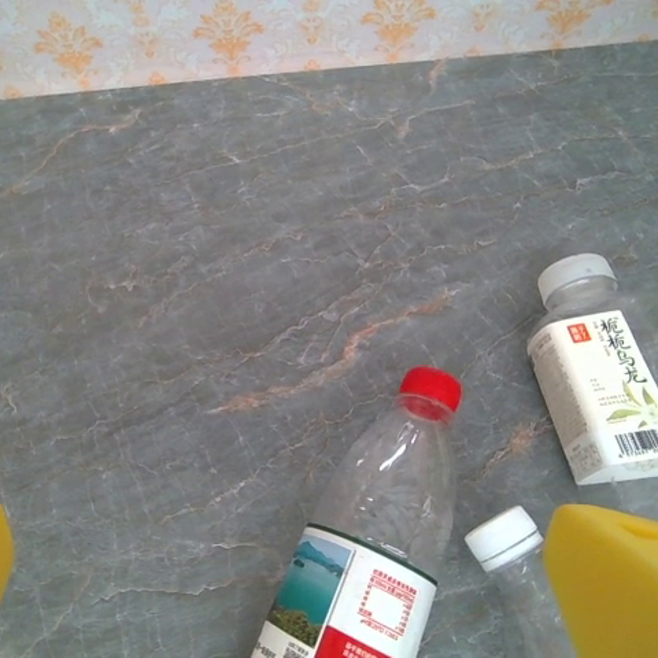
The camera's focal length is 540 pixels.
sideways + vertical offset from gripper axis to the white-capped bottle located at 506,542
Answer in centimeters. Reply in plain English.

10.5 cm to the right and 12.2 cm down.

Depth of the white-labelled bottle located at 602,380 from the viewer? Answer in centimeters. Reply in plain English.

Close to 27.3 cm.

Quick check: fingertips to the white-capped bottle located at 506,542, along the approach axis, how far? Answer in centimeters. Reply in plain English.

I'd say 11.0 cm.

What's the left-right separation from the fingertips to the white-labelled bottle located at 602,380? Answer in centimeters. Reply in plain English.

Maybe 16.6 cm to the right.

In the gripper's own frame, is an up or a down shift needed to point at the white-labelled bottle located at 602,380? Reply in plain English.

Go down.

